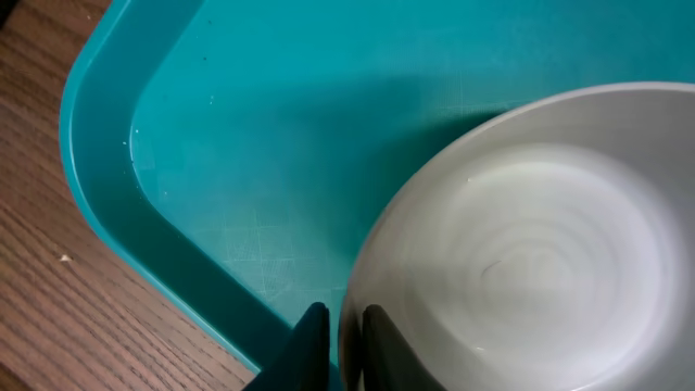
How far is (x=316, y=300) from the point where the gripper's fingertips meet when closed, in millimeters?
41

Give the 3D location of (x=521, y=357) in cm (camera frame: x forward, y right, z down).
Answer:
(12.3, 6.3, 5.8)

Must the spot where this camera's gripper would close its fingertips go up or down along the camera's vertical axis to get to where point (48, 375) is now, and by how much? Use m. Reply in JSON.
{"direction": "down", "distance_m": 0.045}

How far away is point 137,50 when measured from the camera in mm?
120

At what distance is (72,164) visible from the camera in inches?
4.66

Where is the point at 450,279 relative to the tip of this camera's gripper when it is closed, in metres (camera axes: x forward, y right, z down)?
(0.027, 0.037, -0.005)

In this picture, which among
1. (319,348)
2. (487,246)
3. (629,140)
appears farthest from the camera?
(487,246)

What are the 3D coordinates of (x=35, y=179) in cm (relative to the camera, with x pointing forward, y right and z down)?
(14.2, -12.6, -0.6)

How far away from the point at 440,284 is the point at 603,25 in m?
0.098

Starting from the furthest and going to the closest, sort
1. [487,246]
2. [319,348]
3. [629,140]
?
1. [487,246]
2. [629,140]
3. [319,348]

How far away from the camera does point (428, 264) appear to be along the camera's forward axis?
0.396ft

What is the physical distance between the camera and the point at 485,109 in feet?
0.386

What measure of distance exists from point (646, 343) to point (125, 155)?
0.195m

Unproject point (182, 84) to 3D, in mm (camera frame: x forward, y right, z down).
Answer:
(128, -59, -40)

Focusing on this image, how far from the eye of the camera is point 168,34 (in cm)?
12.3

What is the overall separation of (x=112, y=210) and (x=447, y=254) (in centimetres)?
12.0

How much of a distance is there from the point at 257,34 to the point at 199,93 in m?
0.030

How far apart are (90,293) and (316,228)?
0.101 metres

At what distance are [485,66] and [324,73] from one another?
0.054 m

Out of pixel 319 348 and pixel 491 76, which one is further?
pixel 491 76

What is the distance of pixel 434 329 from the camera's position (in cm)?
12.1

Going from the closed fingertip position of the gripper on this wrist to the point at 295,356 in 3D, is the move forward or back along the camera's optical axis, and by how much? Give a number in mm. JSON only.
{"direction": "back", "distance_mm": 30}

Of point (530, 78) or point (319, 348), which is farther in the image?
point (530, 78)

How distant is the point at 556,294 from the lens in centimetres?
12.0

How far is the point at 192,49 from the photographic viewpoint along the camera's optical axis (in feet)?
0.414

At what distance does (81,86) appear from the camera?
114 mm
